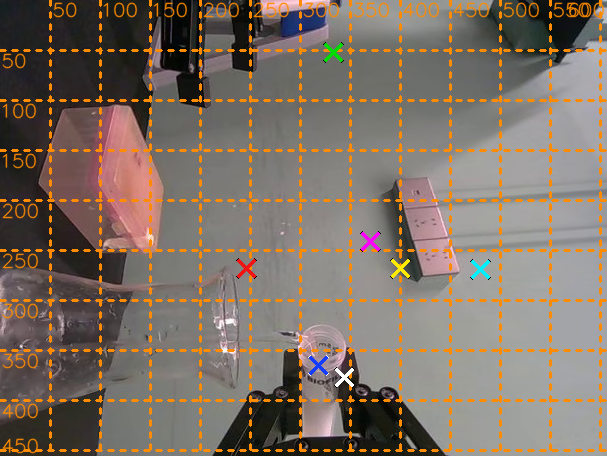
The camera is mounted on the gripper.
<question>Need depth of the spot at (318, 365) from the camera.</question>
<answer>14.0 centimetres</answer>
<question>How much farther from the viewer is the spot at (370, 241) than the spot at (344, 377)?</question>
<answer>72.9 centimetres</answer>
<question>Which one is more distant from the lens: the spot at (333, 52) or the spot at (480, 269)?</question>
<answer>the spot at (333, 52)</answer>
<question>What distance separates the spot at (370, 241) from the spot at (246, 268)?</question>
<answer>29.2 centimetres</answer>
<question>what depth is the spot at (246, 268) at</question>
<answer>81.9 centimetres</answer>
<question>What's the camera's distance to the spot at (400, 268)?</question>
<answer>84.4 centimetres</answer>
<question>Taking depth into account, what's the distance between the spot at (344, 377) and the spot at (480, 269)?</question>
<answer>81.1 centimetres</answer>
